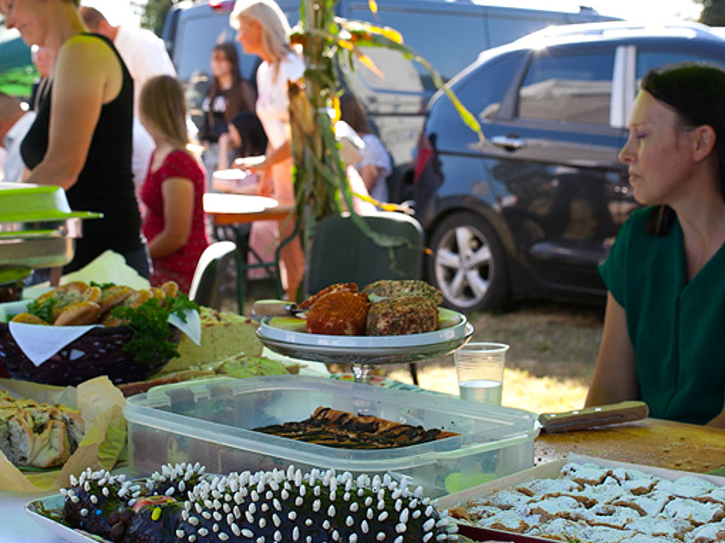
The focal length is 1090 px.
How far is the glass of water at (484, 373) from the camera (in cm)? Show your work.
Opposite edges: (481, 342), (481, 402)
Actual span ≈ 10.9 cm
Apparent span = 402 - 342 = 60 px
Distance from the camera = focal length × actual span / apparent span = 1090 × 10.9 / 60 = 198.0 cm
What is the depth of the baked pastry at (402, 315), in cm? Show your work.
Opposite edges: (366, 318), (439, 313)
Actual span ≈ 12.1 cm
Apparent span = √((439 - 366)² + (318 - 313)²) = 73 px
Distance from the camera = focal length × actual span / apparent span = 1090 × 12.1 / 73 = 180.7 cm
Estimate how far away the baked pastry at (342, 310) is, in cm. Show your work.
Opposite edges: (306, 313), (367, 313)
Actual span ≈ 10.1 cm
Apparent span = 367 - 306 = 61 px
Distance from the camera = focal length × actual span / apparent span = 1090 × 10.1 / 61 = 180.5 cm
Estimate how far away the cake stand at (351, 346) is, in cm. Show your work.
Opposite edges: (262, 343), (473, 332)
Actual span ≈ 34.3 cm
Apparent span = √((473 - 262)² + (343 - 332)²) = 211 px
Distance from the camera = focal length × actual span / apparent span = 1090 × 34.3 / 211 = 177.2 cm
